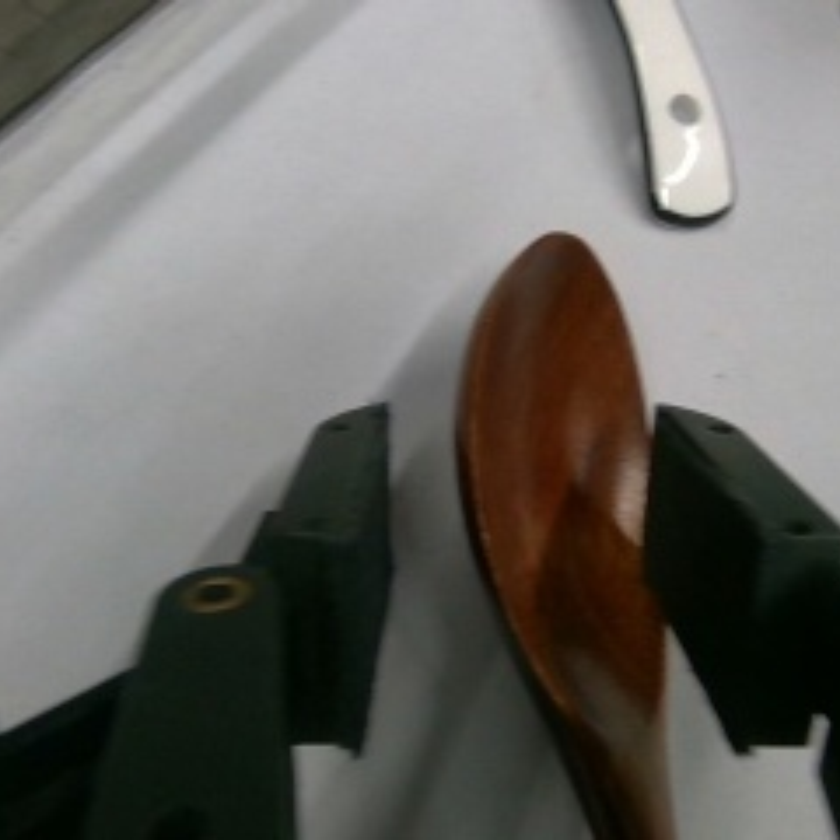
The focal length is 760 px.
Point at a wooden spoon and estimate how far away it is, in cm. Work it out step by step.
Pixel: (551, 439)
Edge pixels: (539, 243), (579, 795)
Size in pixels = √((579 - 539)² + (795 - 243)²) = 553 px
Physical size ≈ 7.0 cm
Distance = focal length · physical size / size in pixels = 760 · 7.0 / 553 = 9.6 cm
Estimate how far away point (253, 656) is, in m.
0.06
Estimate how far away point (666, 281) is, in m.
0.14
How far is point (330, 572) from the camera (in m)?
0.07
